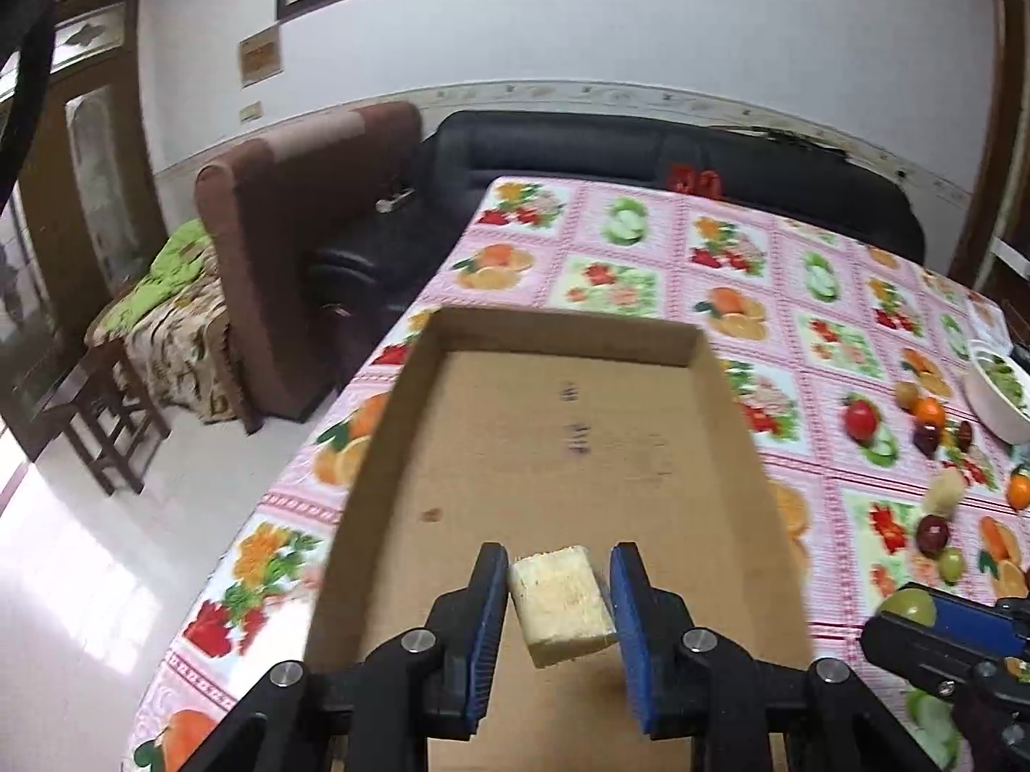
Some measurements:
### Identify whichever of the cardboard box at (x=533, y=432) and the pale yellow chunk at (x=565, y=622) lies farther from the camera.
cardboard box

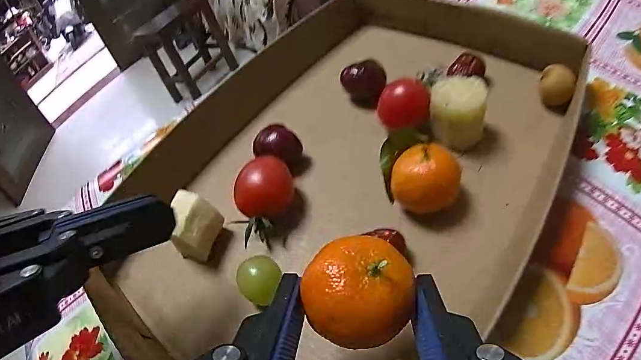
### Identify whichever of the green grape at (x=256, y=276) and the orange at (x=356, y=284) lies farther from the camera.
green grape

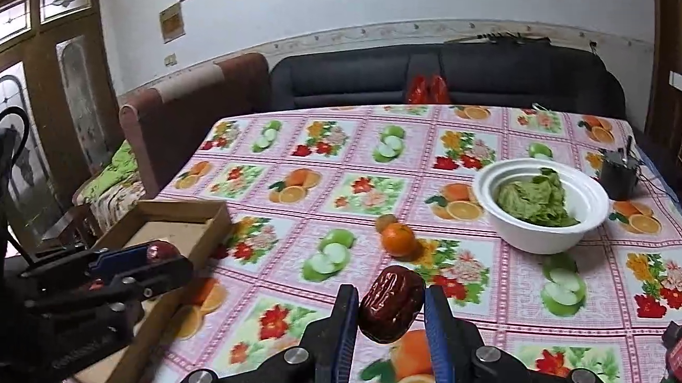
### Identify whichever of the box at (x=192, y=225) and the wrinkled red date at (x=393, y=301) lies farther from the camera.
box

